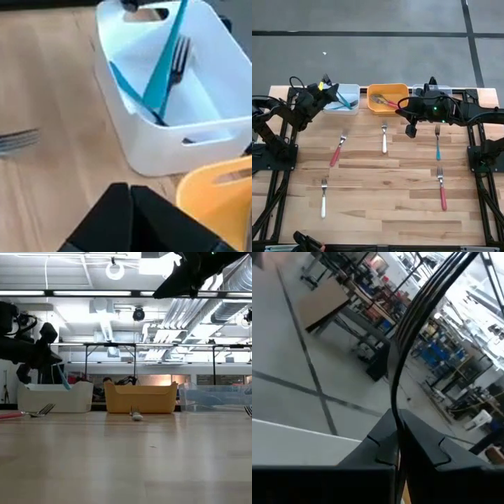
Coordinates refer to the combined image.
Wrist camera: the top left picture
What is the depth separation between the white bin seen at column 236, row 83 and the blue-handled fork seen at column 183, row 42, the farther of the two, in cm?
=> 7.8
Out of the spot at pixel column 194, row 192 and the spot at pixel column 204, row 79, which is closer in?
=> spot at pixel column 194, row 192
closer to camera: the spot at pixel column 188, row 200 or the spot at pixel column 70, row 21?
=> spot at pixel column 188, row 200
